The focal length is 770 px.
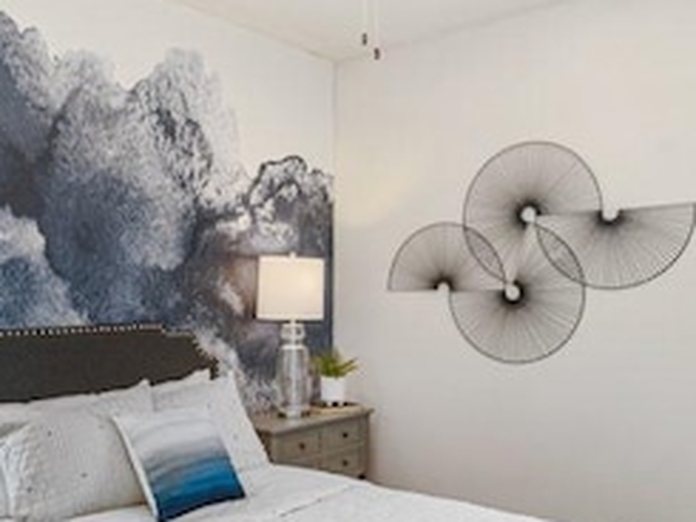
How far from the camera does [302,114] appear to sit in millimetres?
4090

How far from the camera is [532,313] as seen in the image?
3519mm

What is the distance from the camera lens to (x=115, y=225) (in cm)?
315

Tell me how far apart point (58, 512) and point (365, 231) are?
2.32 m

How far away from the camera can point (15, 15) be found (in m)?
2.80

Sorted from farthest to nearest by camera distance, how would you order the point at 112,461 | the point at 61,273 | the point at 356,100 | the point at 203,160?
1. the point at 356,100
2. the point at 203,160
3. the point at 61,273
4. the point at 112,461

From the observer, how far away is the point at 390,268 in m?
4.02

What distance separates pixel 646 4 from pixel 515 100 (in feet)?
2.13

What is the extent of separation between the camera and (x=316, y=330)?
4.16 m

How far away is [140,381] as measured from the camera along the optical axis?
309 cm

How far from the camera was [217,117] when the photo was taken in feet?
11.8

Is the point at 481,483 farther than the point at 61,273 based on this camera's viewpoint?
Yes

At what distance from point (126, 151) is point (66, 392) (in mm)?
1029

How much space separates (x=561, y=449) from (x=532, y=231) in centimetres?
98

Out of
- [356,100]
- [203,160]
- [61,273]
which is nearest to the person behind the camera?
[61,273]

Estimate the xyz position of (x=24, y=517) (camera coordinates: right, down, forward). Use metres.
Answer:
(-0.96, 0.76, 2.18)

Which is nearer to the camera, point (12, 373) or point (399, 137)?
point (12, 373)

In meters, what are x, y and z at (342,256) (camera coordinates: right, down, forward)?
(-0.05, -0.02, 4.22)

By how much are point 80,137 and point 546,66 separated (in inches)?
80.5

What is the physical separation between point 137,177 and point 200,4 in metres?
0.86

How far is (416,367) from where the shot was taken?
390 cm

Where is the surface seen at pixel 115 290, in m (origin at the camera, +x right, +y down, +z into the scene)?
(-0.98, 0.13, 3.14)

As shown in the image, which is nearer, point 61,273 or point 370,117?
point 61,273
